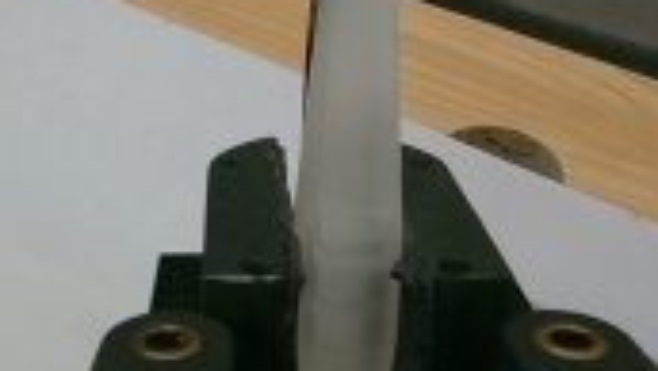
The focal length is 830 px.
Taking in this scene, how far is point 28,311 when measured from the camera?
0.250 m

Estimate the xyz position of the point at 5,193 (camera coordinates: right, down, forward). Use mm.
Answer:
(-114, 3, 284)

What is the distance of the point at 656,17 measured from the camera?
1371 millimetres

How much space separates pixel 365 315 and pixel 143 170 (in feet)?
0.760

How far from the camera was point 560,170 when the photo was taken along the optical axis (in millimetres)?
322

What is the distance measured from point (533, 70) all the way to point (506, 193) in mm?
96

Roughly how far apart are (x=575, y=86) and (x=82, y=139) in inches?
7.96

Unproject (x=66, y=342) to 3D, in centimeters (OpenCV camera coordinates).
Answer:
(-7.8, 4.7, 24.2)

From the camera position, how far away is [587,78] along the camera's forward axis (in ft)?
1.174

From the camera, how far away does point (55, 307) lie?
0.822 feet

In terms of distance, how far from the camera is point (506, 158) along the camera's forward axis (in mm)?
326

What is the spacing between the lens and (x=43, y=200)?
281 mm

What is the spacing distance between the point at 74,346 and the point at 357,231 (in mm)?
193

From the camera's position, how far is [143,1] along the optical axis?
39.8cm
